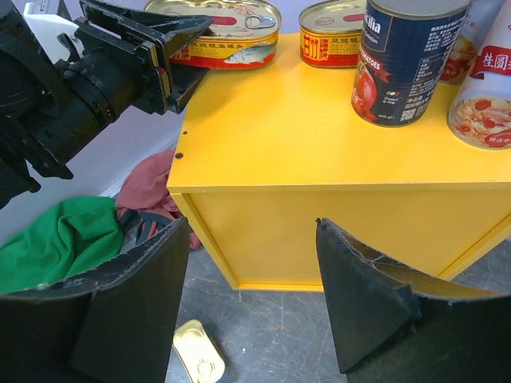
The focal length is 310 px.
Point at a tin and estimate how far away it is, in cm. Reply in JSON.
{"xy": [330, 24], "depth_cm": 33.2}
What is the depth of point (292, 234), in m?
0.380
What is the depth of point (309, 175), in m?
0.278
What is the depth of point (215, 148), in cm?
31.0
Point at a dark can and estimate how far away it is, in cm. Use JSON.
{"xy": [409, 35], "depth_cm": 22.2}
